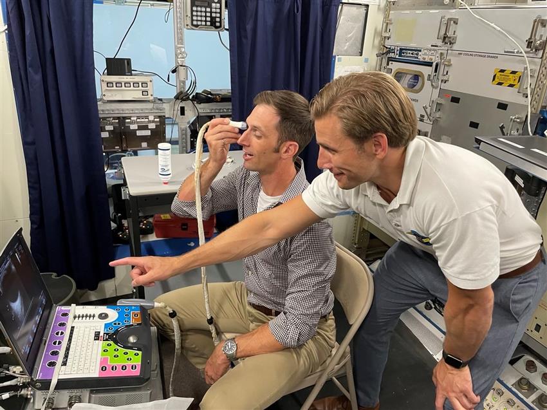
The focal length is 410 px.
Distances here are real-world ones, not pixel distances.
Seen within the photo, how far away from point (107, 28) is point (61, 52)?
62.2 inches

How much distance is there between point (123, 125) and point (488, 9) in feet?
6.59

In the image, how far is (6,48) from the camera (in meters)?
1.95

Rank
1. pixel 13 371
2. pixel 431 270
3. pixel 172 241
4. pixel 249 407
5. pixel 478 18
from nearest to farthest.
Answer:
pixel 13 371 < pixel 249 407 < pixel 431 270 < pixel 478 18 < pixel 172 241

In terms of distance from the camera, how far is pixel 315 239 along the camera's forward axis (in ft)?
4.39

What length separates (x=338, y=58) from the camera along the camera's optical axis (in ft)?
9.03

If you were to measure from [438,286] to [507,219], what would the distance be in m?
0.40

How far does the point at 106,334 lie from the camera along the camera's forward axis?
3.56ft

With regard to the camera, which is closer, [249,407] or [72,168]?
[249,407]

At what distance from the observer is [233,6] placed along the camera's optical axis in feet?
7.42

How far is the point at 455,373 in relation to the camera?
1281 millimetres

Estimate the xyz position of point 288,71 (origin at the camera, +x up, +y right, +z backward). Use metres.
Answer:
(0.84, 0.09, -2.57)

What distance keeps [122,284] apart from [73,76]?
1250mm

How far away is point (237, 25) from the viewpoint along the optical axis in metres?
2.33

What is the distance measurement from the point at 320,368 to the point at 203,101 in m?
1.74

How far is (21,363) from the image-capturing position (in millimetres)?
930

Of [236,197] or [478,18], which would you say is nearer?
[236,197]

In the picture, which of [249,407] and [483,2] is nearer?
[249,407]

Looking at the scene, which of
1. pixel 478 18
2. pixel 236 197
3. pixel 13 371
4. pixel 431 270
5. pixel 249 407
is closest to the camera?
pixel 13 371

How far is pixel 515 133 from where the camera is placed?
77.9 inches

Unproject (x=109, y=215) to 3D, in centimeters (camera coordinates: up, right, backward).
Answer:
(-6, -94, -235)

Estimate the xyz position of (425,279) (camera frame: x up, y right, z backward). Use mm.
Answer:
(-266, 541, -1465)

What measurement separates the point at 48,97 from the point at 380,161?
5.69 ft
